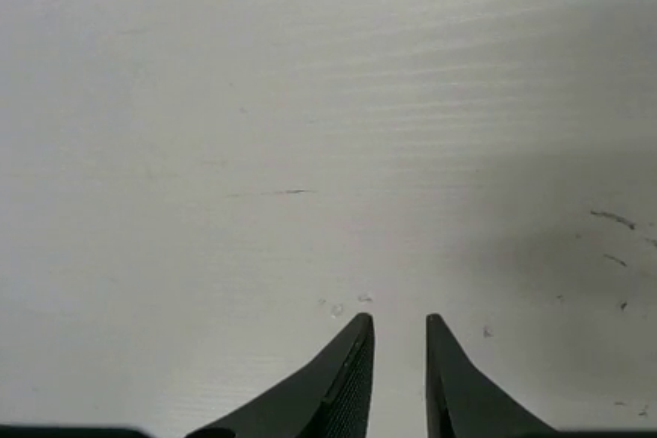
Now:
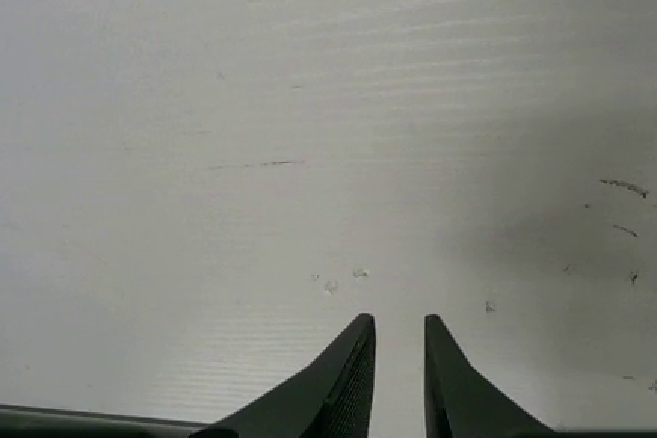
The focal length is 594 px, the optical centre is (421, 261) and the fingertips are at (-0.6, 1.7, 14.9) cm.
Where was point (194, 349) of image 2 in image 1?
[199, 373]
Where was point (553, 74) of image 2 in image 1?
[548, 116]
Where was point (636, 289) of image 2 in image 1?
[625, 316]
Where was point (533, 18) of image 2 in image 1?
[531, 65]
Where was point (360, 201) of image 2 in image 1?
[367, 229]
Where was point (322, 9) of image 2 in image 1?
[337, 53]
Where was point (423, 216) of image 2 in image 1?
[426, 244]
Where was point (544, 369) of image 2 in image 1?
[539, 392]
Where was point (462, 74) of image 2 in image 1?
[466, 113]
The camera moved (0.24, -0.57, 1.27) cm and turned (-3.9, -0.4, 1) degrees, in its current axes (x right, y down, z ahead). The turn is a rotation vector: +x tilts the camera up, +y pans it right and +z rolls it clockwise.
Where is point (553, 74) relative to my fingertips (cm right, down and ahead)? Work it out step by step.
In image 1: (548, 116)
Lens distortion: small
With the camera's turn undone = (548, 116) rotated by (3.9, 0.4, -1) degrees = (552, 70)
Shift in y = 70 − 74 = -4 px, too small to triangulate
Estimated depth ≈ 16.3 cm
Right of the camera = (x − centre x) × depth ÷ focal length = (553 − 421) × 16.3 ÷ 594 = 3.6 cm
Down from the camera = (y − centre y) × depth ÷ focal length = (74 − 261) × 16.3 ÷ 594 = -5.1 cm
From the fingertips = (right, down, depth) − fingertips = (3.6, -5.1, 16.3) − (-0.6, 1.7, 14.9) = (4.2, -6.8, 1.4) cm
Between the fingers? no
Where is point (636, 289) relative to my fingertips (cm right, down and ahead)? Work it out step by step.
In image 1: (625, 316)
Lens distortion: small
With the camera's turn undone = (625, 316) rotated by (3.9, 0.4, -1) degrees = (629, 272)
Shift in y = 272 − 289 = -17 px
Pixels from centre = 272 − 261 = 11 px
Depth = (focal length × move down − pixels from centre × move ahead) ÷ shift = (594 × (-0.57) − 11 × 1.27) ÷ (-17) = (-338.58 − 13.97) ÷ (-17) = -352.55 ÷ (-17) = 20.7 cm
Right of the camera = (x − centre x) × depth ÷ focal length = (636 − 421) × 20.7 ÷ 594 = 7.5 cm
Down from the camera = (y − centre y) × depth ÷ focal length = (289 − 261) × 20.7 ÷ 594 = 1.0 cm
From the fingertips = (right, down, depth) − fingertips = (7.5, 1.0, 20.7) − (-0.6, 1.7, 14.9) = (8.1, -0.7, 5.8) cm
Between the fingers? no
